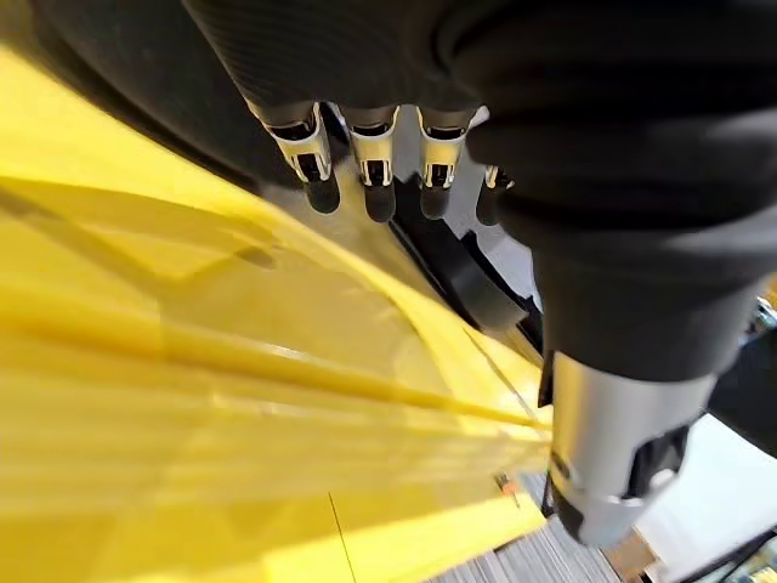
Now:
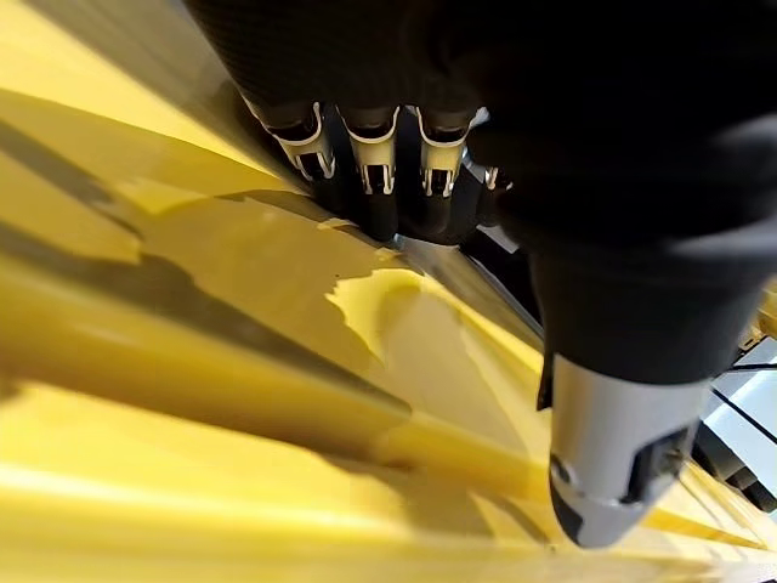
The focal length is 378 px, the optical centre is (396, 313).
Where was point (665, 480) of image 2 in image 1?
on the gripper
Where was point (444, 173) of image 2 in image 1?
on the gripper
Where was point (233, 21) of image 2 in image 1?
on the gripper
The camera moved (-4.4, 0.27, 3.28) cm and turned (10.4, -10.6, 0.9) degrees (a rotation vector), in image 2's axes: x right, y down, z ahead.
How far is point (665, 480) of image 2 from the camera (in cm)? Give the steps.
Match in image 1: it moves with the camera, so can't triangulate
Depth by eye ~ 7.5 cm
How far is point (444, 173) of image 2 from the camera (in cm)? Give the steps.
Match in image 1: it moves with the camera, so can't triangulate
Depth by eye ~ 15.0 cm
